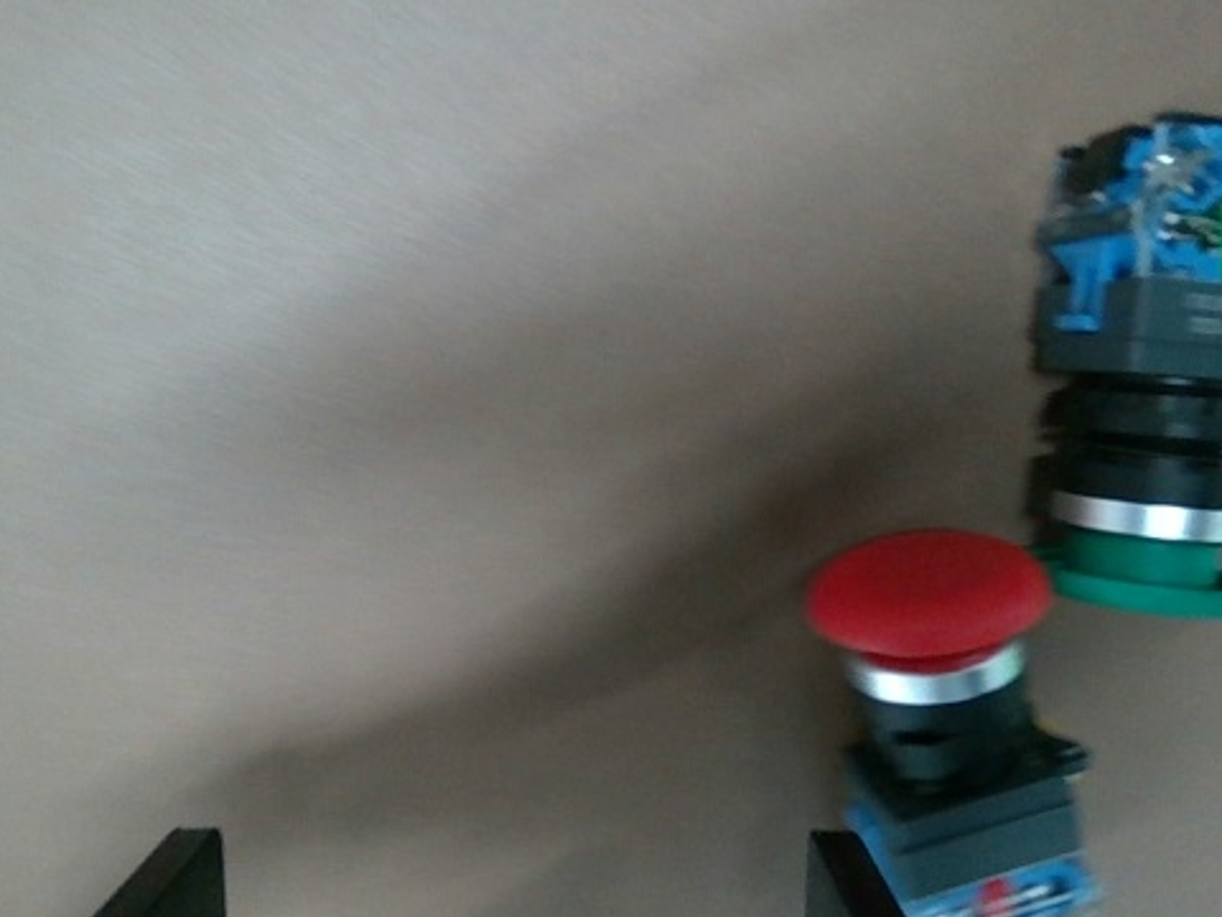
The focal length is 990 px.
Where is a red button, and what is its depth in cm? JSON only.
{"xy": [925, 602], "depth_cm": 16.1}
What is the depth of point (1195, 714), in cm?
19.9
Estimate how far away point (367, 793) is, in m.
0.184
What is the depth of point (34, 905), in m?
0.181
